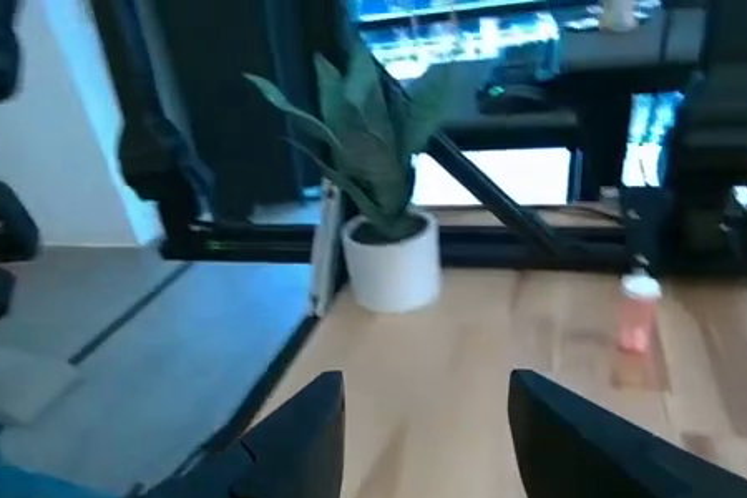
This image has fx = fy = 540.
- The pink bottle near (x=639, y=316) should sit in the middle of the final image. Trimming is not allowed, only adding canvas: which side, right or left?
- Right.
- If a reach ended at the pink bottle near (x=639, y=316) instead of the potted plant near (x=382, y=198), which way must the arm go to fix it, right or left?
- Left.
